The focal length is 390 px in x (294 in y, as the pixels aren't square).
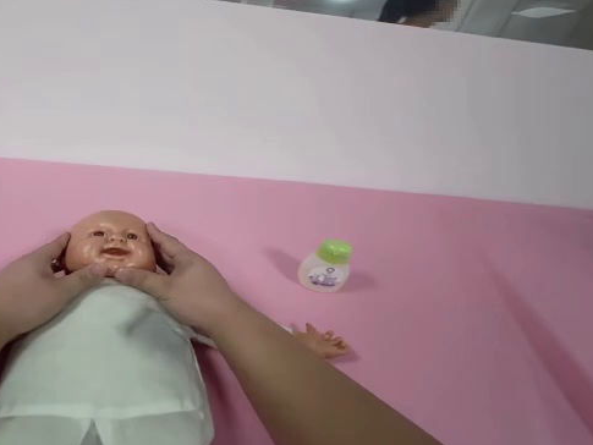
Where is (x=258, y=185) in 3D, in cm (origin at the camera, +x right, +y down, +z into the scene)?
(-7.5, -9.9, 81.3)

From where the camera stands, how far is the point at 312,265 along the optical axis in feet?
1.933

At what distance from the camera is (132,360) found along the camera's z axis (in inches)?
12.67

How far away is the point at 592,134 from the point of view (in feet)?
4.346

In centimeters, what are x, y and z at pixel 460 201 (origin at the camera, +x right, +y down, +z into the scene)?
(36.4, -8.3, 114.2)

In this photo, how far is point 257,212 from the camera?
2.426 feet

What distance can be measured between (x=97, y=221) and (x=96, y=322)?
0.154 m

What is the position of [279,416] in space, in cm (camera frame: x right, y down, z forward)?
(-2.2, 19.3, 35.6)

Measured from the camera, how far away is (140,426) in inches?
11.34

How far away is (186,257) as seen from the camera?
42.3 centimetres

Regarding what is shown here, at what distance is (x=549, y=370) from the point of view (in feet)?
2.018

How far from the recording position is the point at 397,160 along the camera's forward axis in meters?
1.060

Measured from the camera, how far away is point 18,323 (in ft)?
0.989
